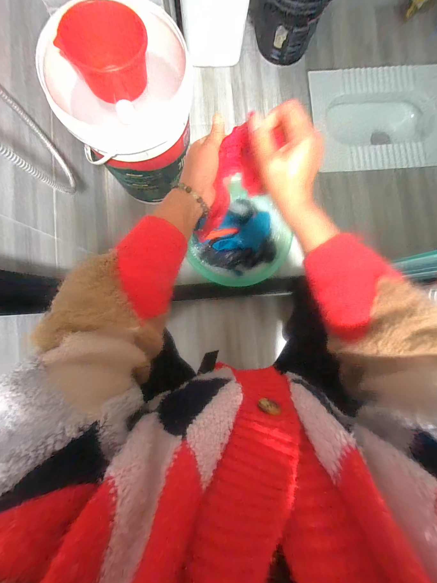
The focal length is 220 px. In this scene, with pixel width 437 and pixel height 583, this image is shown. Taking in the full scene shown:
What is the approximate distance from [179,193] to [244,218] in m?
0.440

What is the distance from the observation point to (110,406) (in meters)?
0.179

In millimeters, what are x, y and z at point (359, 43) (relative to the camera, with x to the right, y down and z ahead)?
(548, -972, 854)

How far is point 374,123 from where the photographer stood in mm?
950

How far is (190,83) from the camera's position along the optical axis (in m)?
0.481

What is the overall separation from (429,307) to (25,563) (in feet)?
1.150

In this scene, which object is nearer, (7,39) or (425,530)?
(425,530)

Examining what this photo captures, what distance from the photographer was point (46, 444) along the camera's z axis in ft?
0.465

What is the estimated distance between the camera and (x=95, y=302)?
0.687 ft

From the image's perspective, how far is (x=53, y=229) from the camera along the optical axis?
50.7 centimetres

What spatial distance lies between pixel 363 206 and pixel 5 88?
3.466ft

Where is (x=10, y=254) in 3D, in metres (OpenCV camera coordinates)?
(-0.382, -0.068, 0.394)

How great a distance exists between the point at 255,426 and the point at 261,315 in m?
0.605

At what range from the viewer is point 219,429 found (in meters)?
0.194

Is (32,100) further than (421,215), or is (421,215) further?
(421,215)

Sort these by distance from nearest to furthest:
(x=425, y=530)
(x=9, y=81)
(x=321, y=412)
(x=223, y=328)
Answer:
(x=425, y=530) < (x=321, y=412) < (x=9, y=81) < (x=223, y=328)

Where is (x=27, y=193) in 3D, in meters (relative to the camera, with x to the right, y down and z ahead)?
(-0.390, -0.200, 0.438)

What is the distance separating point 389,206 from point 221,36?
0.877 metres

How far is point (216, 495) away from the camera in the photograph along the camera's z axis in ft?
0.531

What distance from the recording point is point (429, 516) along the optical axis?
0.133 meters

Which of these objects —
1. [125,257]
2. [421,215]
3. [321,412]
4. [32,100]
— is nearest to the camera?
[321,412]

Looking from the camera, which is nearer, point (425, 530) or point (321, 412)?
point (425, 530)

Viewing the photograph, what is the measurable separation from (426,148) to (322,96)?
46.6 centimetres
